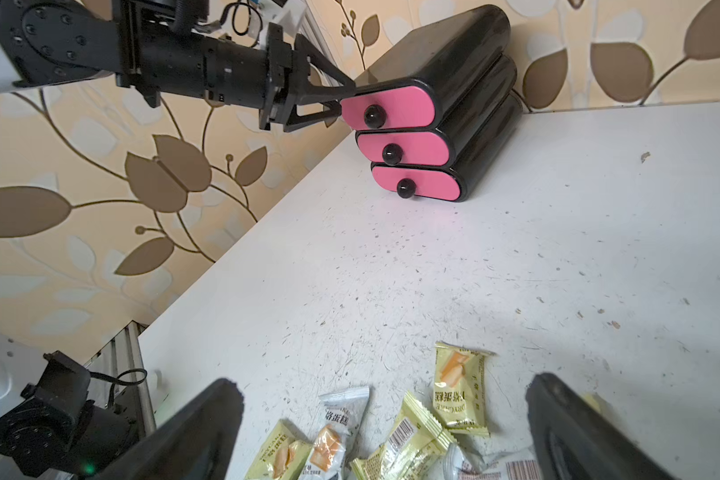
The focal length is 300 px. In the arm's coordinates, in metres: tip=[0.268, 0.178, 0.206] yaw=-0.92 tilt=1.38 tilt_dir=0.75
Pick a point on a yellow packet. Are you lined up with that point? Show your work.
Yellow packet: at (457, 390)
Spot straight below the gripper: below the image
Offset right in the image ≈ -0.008 m
Offset up in the image ≈ 0.078 m
Image right, in the arm's axes = (cos(yaw), sin(yaw)) = (cos(-0.92), sin(-0.92)) = (0.606, -0.796)
Image up, in the arm's axes = (-sin(yaw), cos(yaw)) = (0.796, 0.606)
Move = offset right × image right + offset up × image up = -0.008 × (0.606, -0.796) + 0.078 × (0.796, 0.606) = (0.057, 0.054) m
Target = tip + move = (0.268, 0.178) + (0.057, 0.054) = (0.325, 0.232) m
Distance to move = √(0.057² + 0.054²) = 0.079 m
Lined up (within 0.02 m)? 0.079 ≥ 0.02, so no
